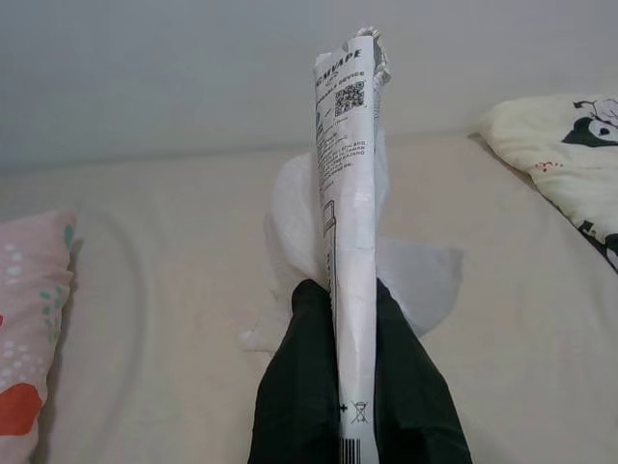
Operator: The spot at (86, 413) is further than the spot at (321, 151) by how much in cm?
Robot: 35.0 cm
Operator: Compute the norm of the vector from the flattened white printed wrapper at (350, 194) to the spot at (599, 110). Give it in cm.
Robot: 98.3 cm
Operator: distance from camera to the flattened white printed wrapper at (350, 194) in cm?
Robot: 9.5 cm
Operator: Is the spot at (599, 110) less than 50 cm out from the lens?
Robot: Nope
